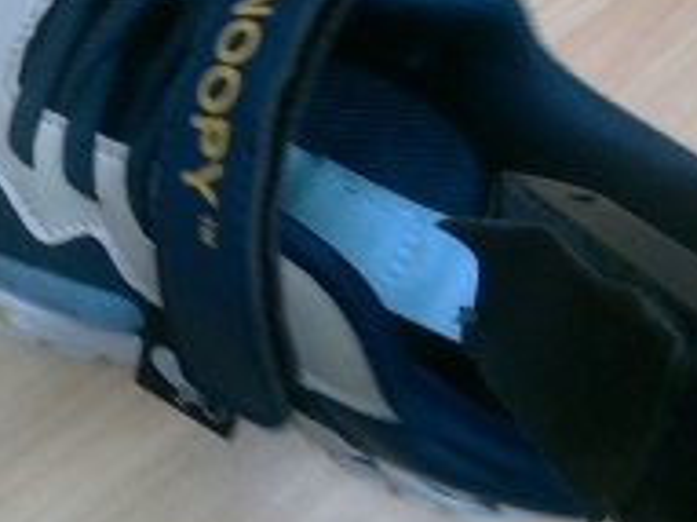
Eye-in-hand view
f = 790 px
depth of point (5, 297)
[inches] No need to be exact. 6in
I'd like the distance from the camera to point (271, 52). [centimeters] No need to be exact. 11cm
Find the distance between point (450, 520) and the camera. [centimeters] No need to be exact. 21cm
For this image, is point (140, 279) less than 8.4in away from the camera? yes
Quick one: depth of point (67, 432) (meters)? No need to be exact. 0.18m
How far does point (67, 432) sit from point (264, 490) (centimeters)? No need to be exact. 5cm
